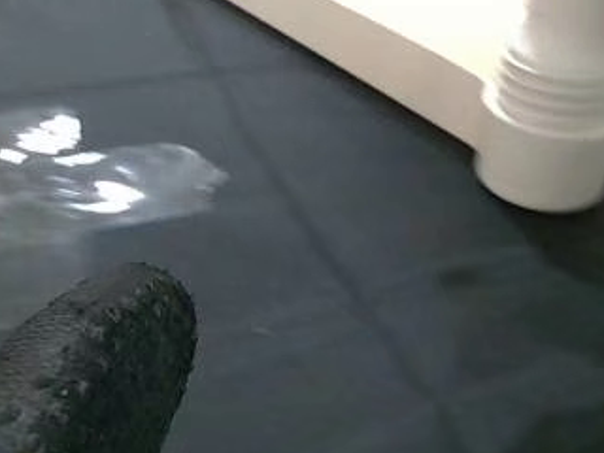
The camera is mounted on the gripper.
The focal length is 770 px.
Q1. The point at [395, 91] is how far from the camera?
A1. 35.9 cm

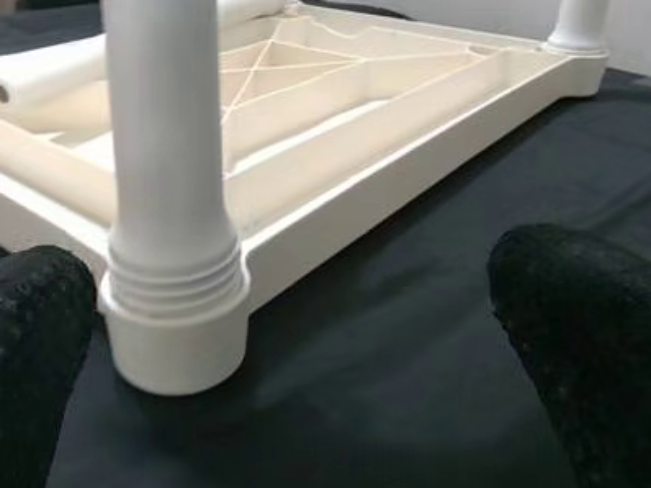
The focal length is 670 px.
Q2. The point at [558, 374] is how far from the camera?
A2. 8.9 cm

